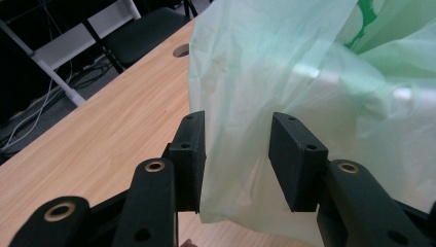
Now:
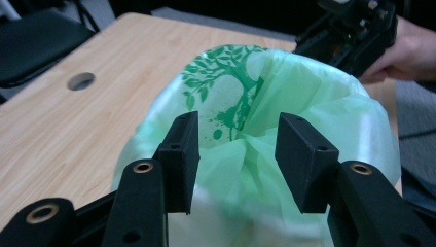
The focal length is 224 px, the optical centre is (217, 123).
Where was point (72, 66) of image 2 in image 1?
[177, 39]
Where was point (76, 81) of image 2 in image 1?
[179, 51]
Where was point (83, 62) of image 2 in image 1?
[186, 36]
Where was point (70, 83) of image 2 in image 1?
[175, 52]
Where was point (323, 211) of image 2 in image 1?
on the gripper
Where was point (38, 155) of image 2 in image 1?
[148, 104]
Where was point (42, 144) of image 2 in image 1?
[151, 96]
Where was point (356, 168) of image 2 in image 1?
on the gripper
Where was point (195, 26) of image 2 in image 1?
out of view
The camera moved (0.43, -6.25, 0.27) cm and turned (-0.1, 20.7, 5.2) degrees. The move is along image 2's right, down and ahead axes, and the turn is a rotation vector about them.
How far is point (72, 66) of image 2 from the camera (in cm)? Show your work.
In image 1: (177, 39)
Lens distortion: small
With the camera's turn undone = (177, 39) rotated by (0.1, -20.7, -5.2) degrees = (74, 34)
Disparity in y = 34 - 66 = -32 px
Pixels from centre = 34 - 123 = -89 px
Depth = (focal length * move down - pixels from centre * move ahead) / disparity = (224 * (-6.25) - (-89) * 0.27) / (-32) = (-1400 - (-24.03)) / (-32) = -1375.97 / (-32) = 43.0 cm
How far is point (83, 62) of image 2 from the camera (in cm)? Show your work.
In image 1: (186, 36)
Lens distortion: small
With the camera's turn undone = (186, 36) rotated by (0.1, -20.7, -5.2) degrees = (86, 31)
Disparity in y = 31 - 62 = -31 px
Pixels from centre = 31 - 123 = -92 px
Depth = (focal length * move down - pixels from centre * move ahead) / disparity = (224 * (-6.25) - (-92) * 0.27) / (-31) = (-1400 - (-24.84)) / (-31) = -1375.16 / (-31) = 44.4 cm
